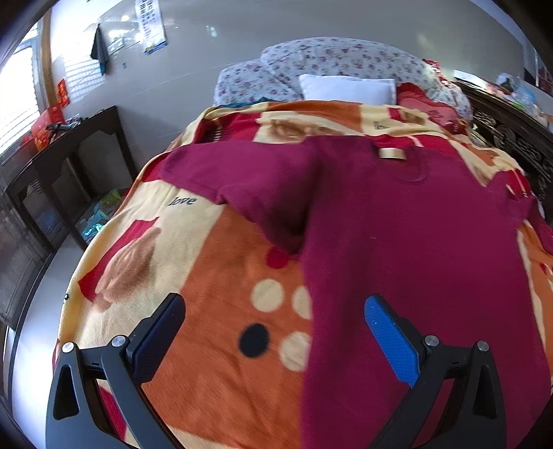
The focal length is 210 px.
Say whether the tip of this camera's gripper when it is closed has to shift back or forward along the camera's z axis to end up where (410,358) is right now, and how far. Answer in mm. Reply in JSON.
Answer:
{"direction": "back", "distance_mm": 74}

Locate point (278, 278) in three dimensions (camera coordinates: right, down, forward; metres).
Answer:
(0.003, 0.049, 0.221)

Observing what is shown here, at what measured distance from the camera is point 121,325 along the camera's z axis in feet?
0.553

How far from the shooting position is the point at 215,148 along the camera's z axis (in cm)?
34.3

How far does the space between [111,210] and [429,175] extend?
1.916m

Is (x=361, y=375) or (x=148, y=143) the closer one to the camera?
(x=361, y=375)

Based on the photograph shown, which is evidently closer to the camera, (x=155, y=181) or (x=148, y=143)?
(x=155, y=181)

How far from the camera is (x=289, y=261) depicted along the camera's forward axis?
234mm

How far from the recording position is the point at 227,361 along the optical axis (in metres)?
0.162

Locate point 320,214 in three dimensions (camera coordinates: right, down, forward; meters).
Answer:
(0.051, -0.020, 0.232)

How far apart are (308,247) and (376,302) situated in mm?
117

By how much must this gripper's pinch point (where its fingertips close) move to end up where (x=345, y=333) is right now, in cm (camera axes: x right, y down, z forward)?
(5.9, 5.0, 2.7)

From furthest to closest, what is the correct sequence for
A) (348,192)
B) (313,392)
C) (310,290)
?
(348,192) → (310,290) → (313,392)

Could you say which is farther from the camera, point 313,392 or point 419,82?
point 419,82

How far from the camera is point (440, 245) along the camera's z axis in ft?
0.666

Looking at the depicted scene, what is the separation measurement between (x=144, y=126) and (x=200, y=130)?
1.225 m

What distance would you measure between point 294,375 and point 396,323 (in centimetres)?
11.7

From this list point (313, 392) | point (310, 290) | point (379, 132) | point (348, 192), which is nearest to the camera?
point (313, 392)

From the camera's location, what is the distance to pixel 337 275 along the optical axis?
19.0 centimetres

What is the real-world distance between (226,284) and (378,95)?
2.874ft

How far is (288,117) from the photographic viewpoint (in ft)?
1.423

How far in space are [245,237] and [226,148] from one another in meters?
0.166

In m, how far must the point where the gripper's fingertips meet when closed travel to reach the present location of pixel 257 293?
0.085

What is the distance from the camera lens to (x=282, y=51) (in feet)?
2.267

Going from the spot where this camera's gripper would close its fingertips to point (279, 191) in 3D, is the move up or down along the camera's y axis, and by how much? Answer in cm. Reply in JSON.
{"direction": "up", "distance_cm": 7.8}

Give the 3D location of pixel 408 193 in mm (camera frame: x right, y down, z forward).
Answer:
(188, -54, 253)

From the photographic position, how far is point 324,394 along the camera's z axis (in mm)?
126
